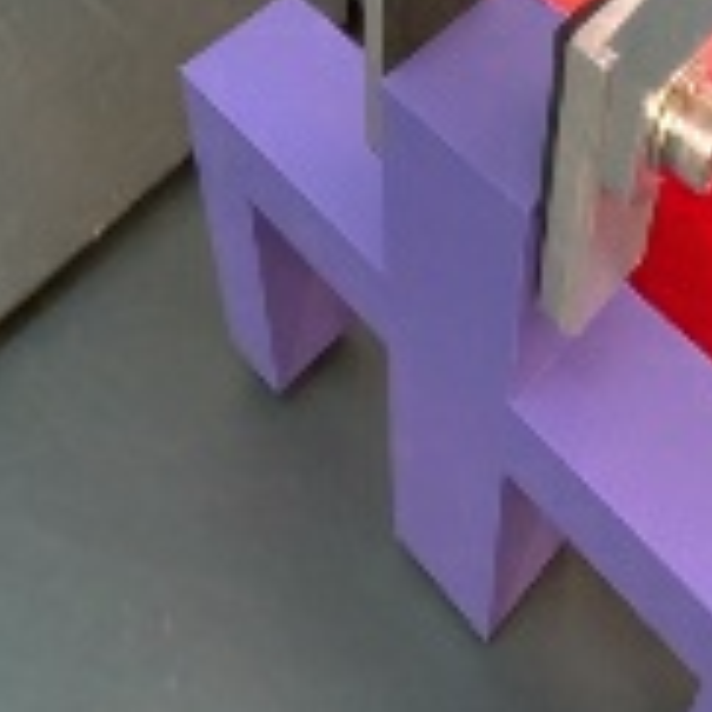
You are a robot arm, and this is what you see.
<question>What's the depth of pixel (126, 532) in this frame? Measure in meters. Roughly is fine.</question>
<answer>About 0.23m</answer>
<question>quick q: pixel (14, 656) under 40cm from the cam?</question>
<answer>Yes</answer>
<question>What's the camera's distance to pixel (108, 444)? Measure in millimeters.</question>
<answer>About 244mm</answer>
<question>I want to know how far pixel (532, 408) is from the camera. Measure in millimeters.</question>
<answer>About 163mm</answer>
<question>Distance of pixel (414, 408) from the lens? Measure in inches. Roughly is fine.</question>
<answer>About 8in</answer>
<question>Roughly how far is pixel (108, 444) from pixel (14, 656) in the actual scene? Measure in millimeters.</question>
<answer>About 47mm</answer>
